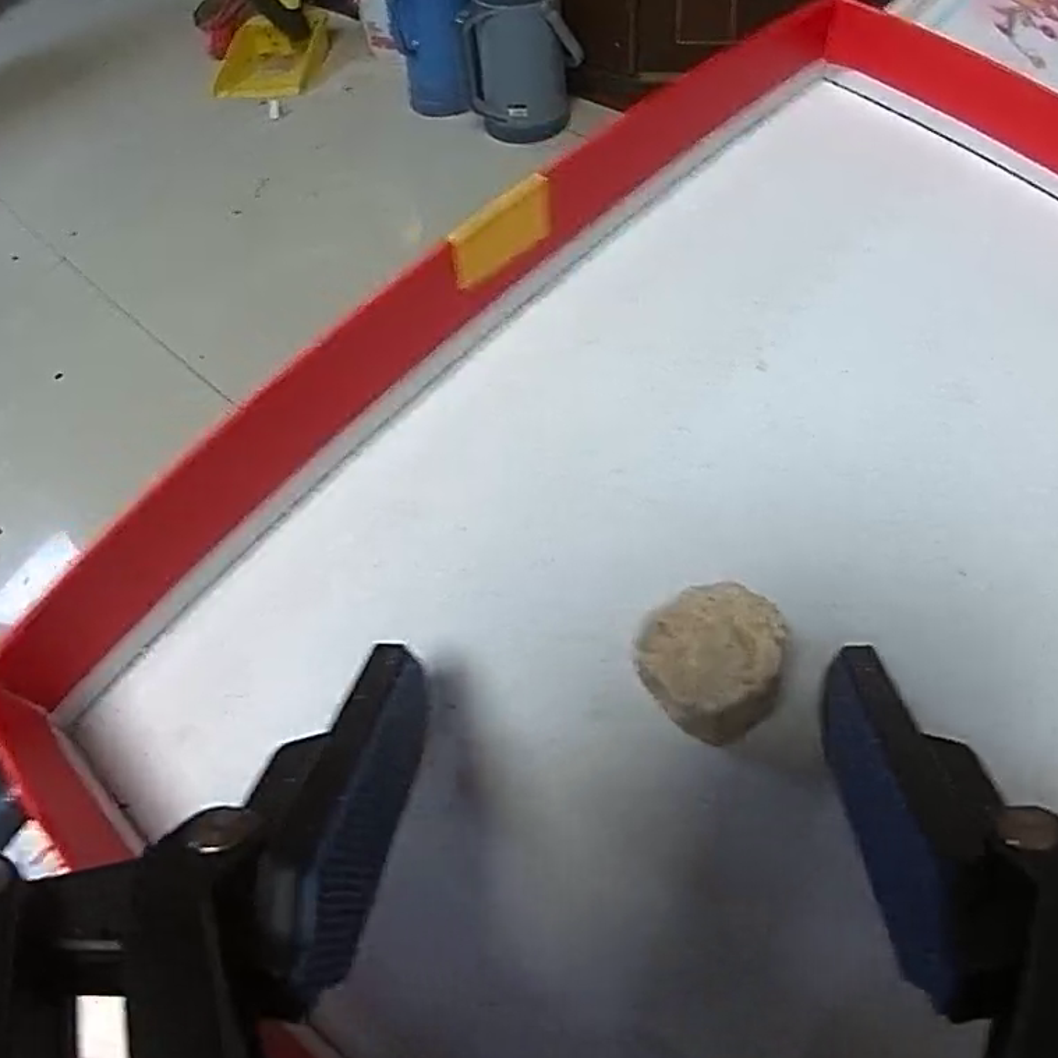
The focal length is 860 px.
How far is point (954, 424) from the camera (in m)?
0.158
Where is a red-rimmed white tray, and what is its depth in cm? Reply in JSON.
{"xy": [862, 329], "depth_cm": 17.2}
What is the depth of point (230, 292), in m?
1.255
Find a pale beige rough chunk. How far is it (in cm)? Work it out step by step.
Location: (707, 655)
Opposite edges: (659, 705), (778, 610)
Size in the image = sqrt((778 - 659)^2 + (705 - 610)^2) = 152 px
True size ≈ 2.2 cm
Distance from the camera = focal length * true size / size in the image = 860 * 2.2 / 152 = 12.4 cm
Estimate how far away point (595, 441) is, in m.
0.154
